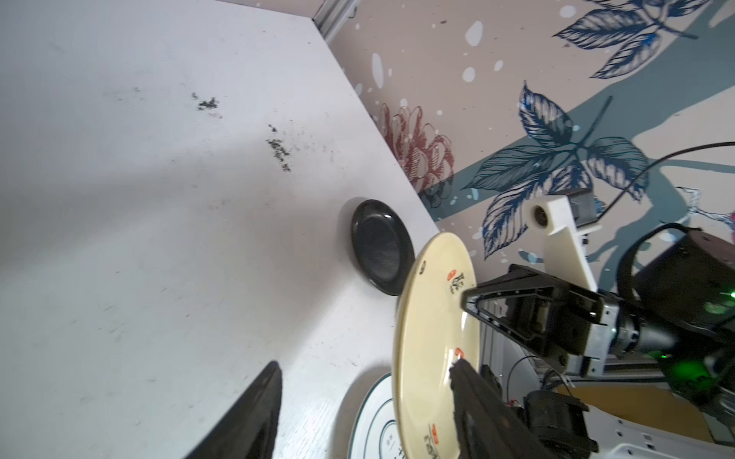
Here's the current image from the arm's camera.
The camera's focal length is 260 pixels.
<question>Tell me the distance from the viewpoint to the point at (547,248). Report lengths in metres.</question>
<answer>0.255 m or so.</answer>
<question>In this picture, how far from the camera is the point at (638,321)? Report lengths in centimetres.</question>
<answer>23.1 cm or so.</answer>
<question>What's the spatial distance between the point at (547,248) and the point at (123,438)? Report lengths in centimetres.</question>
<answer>That's roughly 36.8 cm.</answer>
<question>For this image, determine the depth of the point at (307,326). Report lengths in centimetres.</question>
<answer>It's roughly 29.0 cm from the lens.</answer>
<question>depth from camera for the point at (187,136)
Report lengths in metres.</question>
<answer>Somewhere near 0.270 m.</answer>
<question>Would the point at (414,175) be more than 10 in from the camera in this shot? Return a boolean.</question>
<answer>True</answer>
